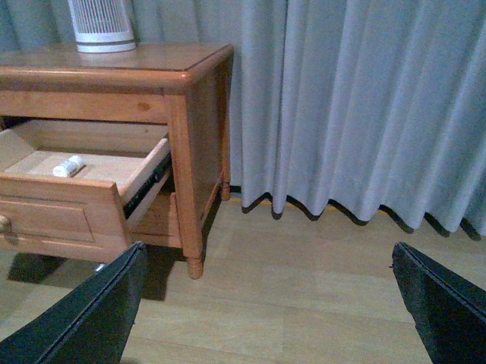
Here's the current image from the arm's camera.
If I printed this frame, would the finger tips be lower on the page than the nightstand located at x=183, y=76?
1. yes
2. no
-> 1.
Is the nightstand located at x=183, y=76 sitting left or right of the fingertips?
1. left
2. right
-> 1.
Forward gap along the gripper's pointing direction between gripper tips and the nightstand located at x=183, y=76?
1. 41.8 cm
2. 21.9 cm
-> 1.
